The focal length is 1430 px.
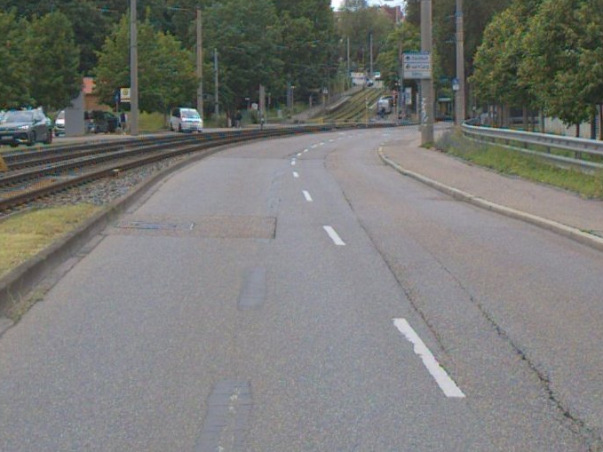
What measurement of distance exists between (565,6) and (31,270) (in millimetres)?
26185

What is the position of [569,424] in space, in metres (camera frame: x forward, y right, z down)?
(7.48, 1.37, 0.97)

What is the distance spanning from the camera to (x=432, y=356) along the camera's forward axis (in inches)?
369

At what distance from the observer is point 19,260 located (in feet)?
42.9

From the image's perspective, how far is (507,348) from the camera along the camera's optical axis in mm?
9816

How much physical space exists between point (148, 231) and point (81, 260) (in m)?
3.61

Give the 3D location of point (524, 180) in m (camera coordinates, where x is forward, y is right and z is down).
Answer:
(30.83, 4.78, -0.93)

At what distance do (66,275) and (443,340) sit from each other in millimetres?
4709

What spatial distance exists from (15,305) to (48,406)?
356 centimetres

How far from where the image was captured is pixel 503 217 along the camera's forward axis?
874 inches

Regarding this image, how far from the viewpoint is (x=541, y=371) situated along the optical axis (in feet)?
29.1

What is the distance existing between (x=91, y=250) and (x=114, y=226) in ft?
9.92

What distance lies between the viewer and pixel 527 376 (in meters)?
8.90

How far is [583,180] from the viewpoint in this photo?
1125 inches

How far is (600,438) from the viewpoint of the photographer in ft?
23.9

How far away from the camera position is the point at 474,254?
16133 millimetres

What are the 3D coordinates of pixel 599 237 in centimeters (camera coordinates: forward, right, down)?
(1747, 360, 13)
